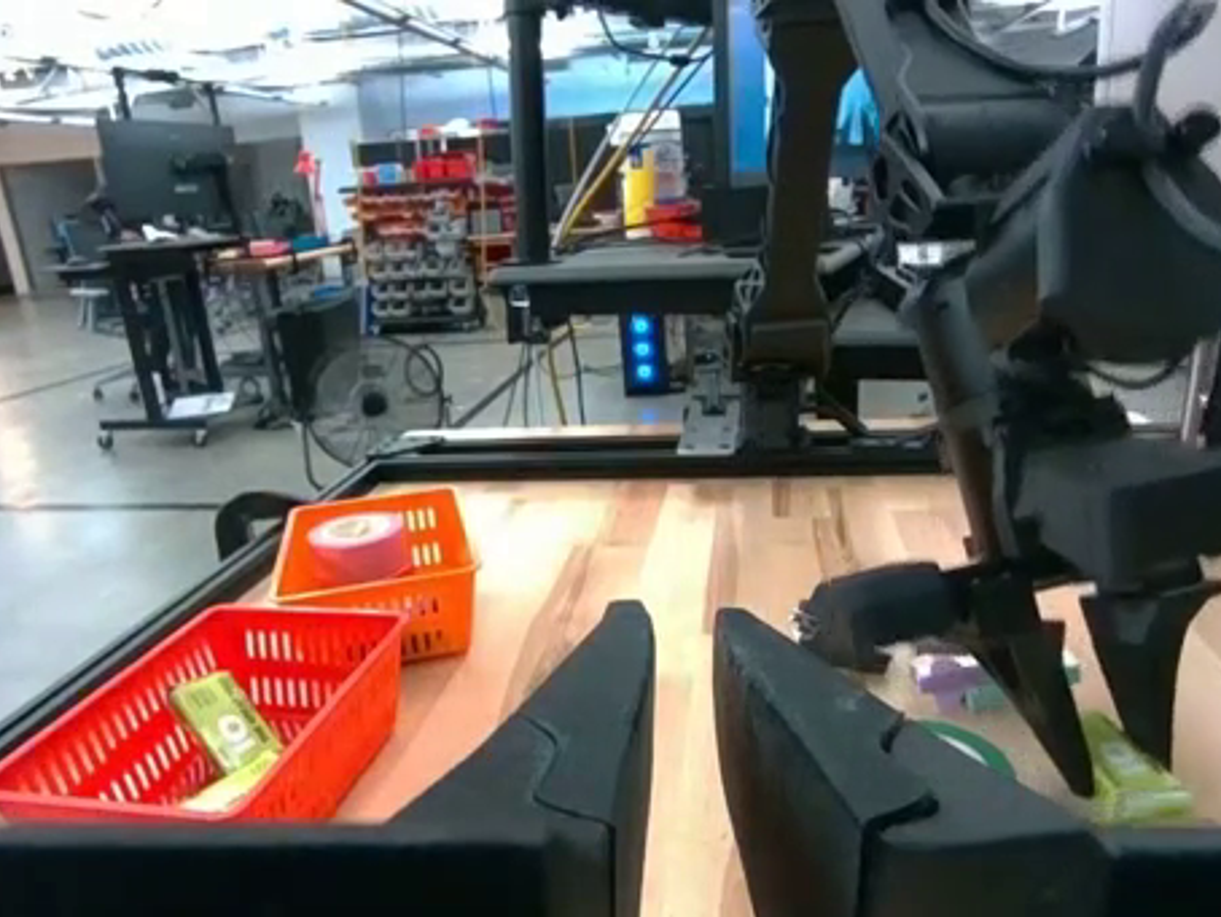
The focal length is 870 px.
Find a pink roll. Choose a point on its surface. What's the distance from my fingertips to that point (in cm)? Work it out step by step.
Where the fingertips would meet: pixel (683, 645), depth ≈ 11.0 cm
Pink roll: pixel (359, 541), depth ≈ 57.7 cm
Ahead = object depth - fingertip depth = 57.7 - 11.0 = 46.7 cm
Right of the fingertips ≈ -17.1 cm
Down from the fingertips ≈ 1.3 cm
Total distance = √(ahead² + right² + down²) = √(46.7² + (-17.1)² + 1.3²) = 49.7 cm
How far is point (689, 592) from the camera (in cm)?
61.8
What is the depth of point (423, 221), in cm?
441.5
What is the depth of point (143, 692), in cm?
42.1
